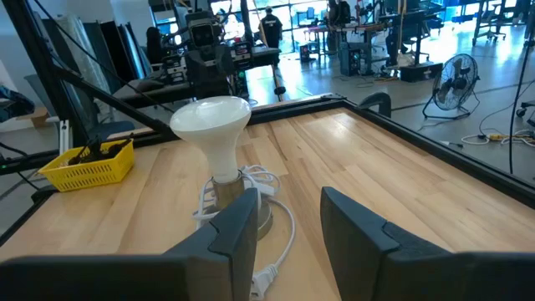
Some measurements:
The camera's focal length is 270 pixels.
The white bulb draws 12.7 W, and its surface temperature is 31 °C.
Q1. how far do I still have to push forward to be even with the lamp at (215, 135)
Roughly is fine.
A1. 0.18 meters

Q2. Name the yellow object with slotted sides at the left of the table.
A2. a plastic basket

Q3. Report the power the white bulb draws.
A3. The white bulb draws 12.7 W.

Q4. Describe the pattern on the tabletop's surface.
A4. light wood grain in strips

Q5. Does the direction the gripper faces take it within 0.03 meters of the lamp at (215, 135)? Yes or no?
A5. No

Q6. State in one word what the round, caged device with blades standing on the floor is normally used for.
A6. Cooling

